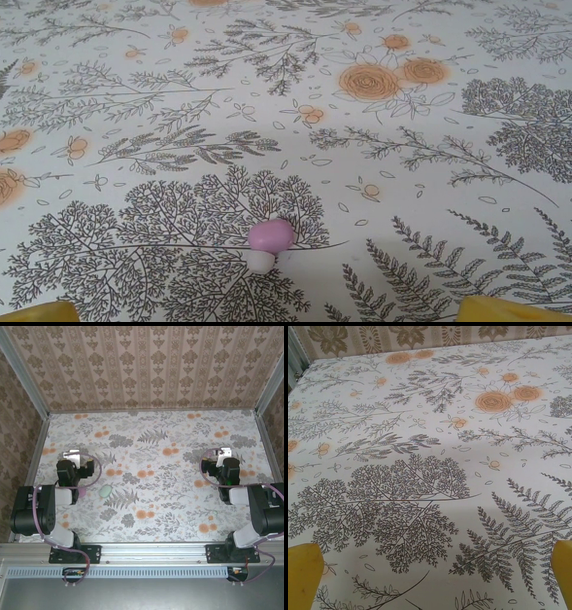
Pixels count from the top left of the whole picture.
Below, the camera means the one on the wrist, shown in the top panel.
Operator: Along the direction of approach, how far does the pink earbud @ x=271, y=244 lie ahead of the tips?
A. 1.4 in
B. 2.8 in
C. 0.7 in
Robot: B. 2.8 in
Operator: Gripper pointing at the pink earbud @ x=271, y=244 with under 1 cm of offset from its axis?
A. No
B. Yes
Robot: A. No
